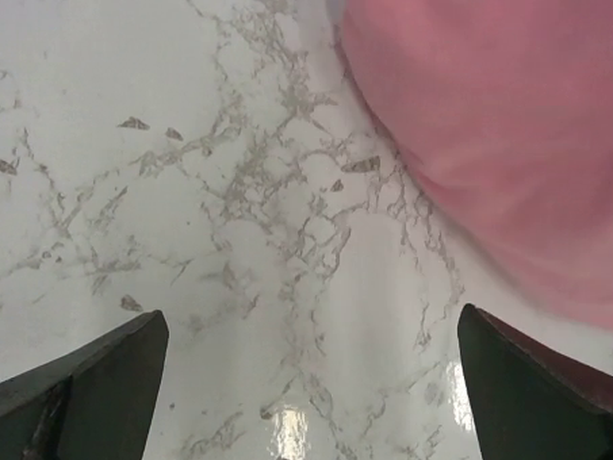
Q: Work out how much farther the spot at pixel (209, 302) lies from the camera than the spot at pixel (58, 440) does. In millimeters, please. Leave out the unit.
A: 172
Q: Which one is more distant from the lens: the spot at pixel (475, 153) or the spot at pixel (280, 64)?
A: spot at pixel (280, 64)
Q: Give me the range from the camera to the spot at pixel (479, 227). In millimeters, please. Leave out the unit.
A: 285
Q: What is the Euclidean distance between the spot at pixel (337, 313) and the spot at pixel (257, 313)? In millimeters, please. Leave out the unit.
A: 43
